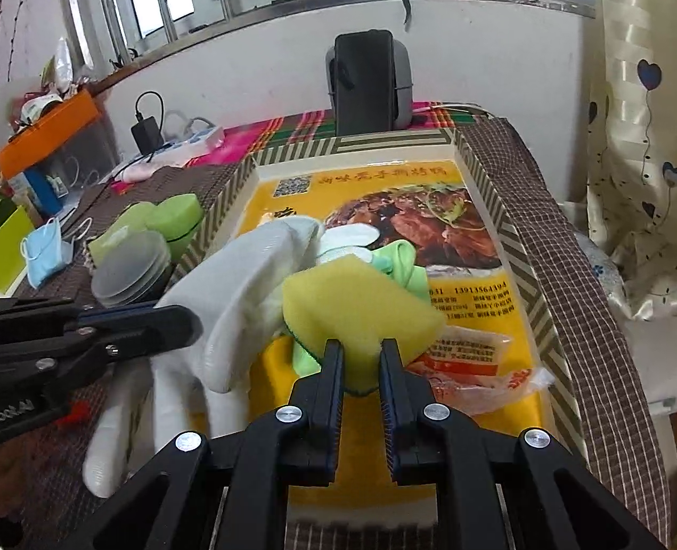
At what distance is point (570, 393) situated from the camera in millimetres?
111

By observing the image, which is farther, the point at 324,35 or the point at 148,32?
the point at 148,32

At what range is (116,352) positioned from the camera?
0.107 m

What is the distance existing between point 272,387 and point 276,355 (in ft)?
0.068

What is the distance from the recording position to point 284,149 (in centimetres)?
33.7

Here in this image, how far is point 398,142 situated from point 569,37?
441mm

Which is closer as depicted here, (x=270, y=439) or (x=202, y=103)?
(x=270, y=439)

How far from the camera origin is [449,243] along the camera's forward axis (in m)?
0.231

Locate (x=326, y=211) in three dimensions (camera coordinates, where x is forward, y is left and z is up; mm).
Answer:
(285, 11, 56)

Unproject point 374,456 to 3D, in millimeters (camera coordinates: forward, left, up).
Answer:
(142, -17, -89)

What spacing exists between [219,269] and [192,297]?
0.020 m

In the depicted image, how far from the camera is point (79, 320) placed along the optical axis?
11.4cm

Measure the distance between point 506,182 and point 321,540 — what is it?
1.061 ft

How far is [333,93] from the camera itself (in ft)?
1.295

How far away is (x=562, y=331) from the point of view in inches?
6.66

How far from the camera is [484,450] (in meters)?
0.062

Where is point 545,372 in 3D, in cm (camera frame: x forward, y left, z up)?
(13.6, -10.3, -5.0)

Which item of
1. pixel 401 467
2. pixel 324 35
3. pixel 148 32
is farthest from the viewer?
pixel 148 32

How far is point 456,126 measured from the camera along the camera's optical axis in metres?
0.419

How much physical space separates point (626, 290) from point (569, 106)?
355mm

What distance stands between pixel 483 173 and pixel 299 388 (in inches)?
8.79

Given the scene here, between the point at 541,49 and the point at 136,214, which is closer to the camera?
the point at 136,214

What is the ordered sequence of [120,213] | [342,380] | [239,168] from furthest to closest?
[120,213]
[239,168]
[342,380]
